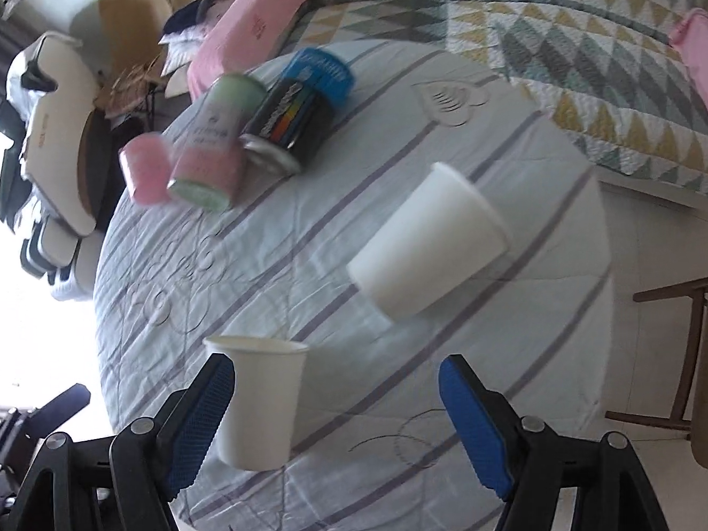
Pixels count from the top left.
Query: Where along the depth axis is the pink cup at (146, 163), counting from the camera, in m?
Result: 0.309 m.
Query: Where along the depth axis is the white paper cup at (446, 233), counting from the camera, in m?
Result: 0.177 m.
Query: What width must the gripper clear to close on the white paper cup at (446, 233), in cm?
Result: 5.9 cm.
